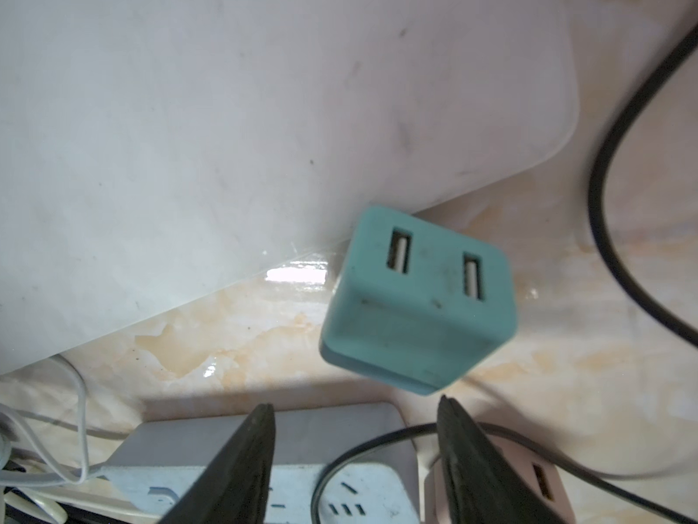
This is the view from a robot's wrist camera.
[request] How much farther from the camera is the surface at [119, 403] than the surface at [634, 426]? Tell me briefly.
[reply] About 0.077 m further away.
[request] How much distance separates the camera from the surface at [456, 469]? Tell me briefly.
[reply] Somewhere near 0.082 m.
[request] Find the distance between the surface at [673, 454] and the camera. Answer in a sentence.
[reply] That's 0.114 m.
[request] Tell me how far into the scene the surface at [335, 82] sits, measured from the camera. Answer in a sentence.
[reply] Its depth is about 0.074 m.
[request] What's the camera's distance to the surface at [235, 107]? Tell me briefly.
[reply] Somewhere near 0.082 m.
